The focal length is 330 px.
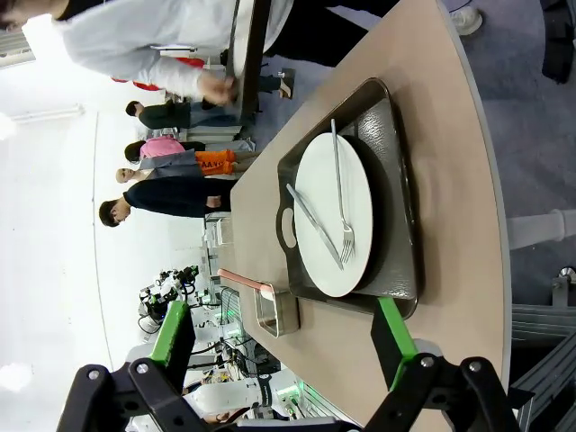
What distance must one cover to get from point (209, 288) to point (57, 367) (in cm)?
282.9

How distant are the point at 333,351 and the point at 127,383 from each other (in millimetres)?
527

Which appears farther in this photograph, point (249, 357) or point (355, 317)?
point (249, 357)

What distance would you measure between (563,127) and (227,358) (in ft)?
9.41

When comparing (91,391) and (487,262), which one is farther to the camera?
(487,262)

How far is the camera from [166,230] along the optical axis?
16.015 feet

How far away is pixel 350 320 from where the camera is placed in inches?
19.88

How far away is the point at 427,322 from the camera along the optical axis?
0.34 metres

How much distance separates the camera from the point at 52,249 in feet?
13.16

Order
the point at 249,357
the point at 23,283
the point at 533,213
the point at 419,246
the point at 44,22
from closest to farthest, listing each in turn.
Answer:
the point at 419,246 → the point at 533,213 → the point at 249,357 → the point at 44,22 → the point at 23,283

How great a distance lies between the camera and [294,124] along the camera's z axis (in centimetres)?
66.8

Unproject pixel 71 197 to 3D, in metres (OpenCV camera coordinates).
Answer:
(-3.382, -0.375, 4.288)

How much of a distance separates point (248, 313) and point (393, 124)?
98.7 cm

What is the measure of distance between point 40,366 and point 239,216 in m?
4.85

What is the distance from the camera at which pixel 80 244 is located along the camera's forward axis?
4.26 metres

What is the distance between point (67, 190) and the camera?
4.28 metres

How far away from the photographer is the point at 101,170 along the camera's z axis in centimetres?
459.3

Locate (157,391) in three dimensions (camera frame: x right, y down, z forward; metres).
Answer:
(-0.041, 0.053, 0.086)

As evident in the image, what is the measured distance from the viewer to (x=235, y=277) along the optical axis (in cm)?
74.7

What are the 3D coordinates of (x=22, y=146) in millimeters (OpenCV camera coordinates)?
(-4361, -1236, 3967)

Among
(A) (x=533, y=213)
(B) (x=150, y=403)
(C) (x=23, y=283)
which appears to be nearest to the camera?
(B) (x=150, y=403)

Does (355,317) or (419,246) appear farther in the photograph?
(355,317)

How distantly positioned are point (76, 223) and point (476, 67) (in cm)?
518.4
